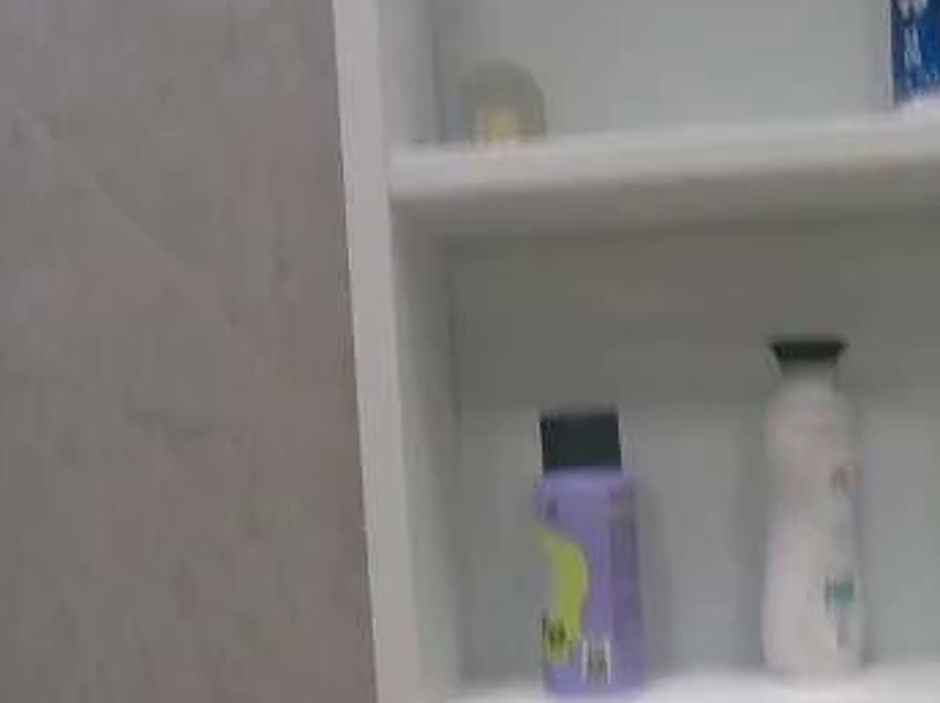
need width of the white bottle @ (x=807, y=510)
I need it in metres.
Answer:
Just about 0.037 m.
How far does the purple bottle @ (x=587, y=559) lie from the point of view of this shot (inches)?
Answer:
17.4 in, roughly.
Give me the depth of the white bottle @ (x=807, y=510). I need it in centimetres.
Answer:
That's 45.1 cm.
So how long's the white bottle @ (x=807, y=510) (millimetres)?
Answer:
It measures roughly 142 mm.
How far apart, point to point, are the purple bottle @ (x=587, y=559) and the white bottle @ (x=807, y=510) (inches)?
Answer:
~3.8 in
